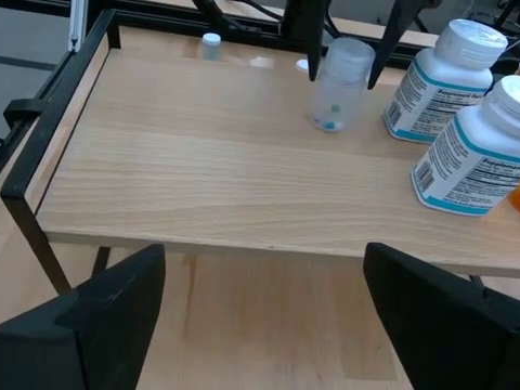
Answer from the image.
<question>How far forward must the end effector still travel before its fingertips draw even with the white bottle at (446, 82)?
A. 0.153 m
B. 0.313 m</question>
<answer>A</answer>
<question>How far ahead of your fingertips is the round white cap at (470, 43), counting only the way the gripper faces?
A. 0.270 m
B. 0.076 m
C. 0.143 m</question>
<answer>C</answer>
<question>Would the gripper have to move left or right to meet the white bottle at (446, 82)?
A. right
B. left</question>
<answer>A</answer>
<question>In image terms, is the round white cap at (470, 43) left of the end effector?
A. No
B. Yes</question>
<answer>A</answer>
